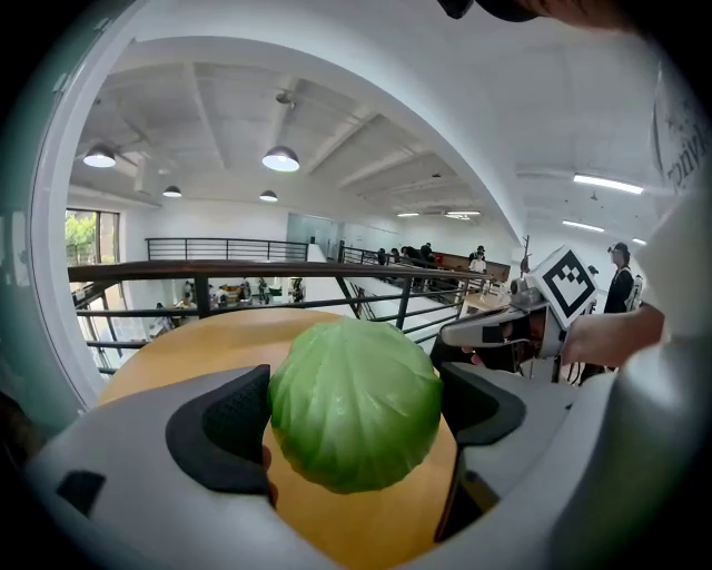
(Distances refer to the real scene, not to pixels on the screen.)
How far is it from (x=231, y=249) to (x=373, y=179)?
573.8cm

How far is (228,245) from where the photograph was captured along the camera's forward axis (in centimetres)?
515.4

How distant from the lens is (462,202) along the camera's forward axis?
500.0cm

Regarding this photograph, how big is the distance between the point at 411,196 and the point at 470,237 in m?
2.861

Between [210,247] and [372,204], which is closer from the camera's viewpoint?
[210,247]

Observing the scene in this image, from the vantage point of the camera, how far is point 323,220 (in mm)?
7067

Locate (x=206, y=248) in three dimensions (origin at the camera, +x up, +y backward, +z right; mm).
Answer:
(1244, -4670, -5262)

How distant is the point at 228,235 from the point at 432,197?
7.661m

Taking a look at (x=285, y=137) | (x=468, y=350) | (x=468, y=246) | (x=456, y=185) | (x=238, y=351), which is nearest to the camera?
(x=468, y=350)

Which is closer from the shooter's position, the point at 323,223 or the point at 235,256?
the point at 235,256

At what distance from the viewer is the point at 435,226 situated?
664.7 centimetres

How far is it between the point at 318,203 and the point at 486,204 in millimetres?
5985

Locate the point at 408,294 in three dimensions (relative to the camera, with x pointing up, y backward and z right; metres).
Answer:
(-0.087, -1.368, 0.441)

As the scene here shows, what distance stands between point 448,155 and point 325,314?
187.6 centimetres

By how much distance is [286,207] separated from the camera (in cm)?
608.2

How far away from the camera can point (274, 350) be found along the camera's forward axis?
509mm

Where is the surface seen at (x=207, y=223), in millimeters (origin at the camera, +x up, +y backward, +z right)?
(2123, -4504, -5168)

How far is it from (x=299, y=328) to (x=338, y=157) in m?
5.548

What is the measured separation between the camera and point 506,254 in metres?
4.917

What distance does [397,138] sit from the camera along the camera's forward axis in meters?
2.964

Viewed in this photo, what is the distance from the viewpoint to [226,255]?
515.1 cm

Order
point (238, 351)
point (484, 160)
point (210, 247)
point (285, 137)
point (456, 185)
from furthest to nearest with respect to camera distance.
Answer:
point (210, 247) → point (456, 185) → point (285, 137) → point (484, 160) → point (238, 351)

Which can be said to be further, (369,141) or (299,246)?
(299,246)
